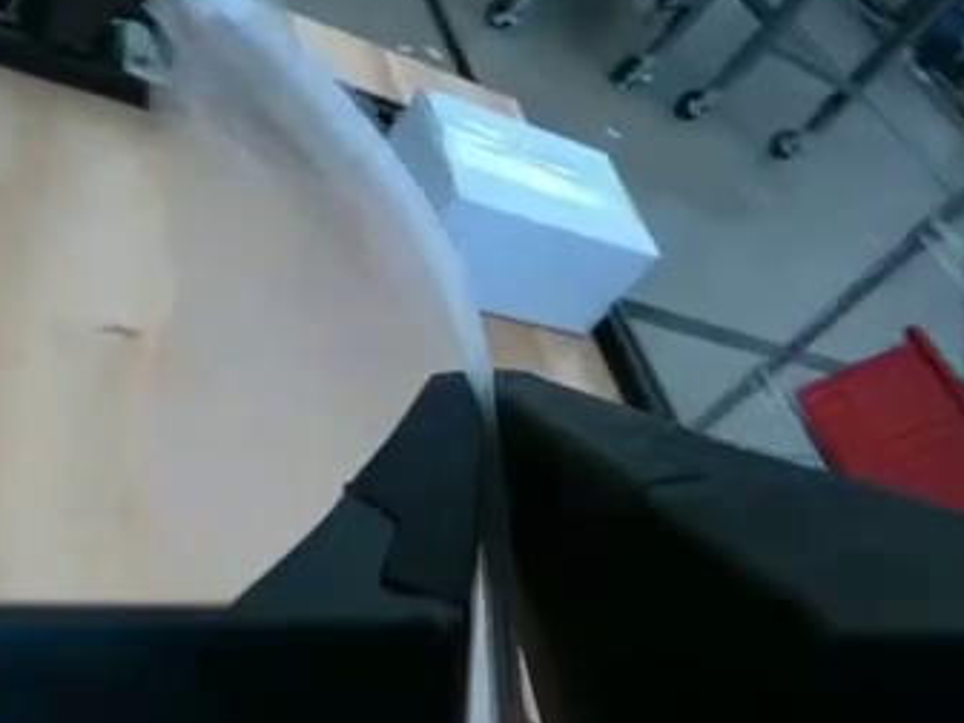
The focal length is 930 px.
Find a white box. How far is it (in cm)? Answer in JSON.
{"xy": [529, 196], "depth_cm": 54.2}
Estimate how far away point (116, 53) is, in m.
0.540
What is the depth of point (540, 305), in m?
0.589
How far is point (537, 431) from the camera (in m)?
0.086
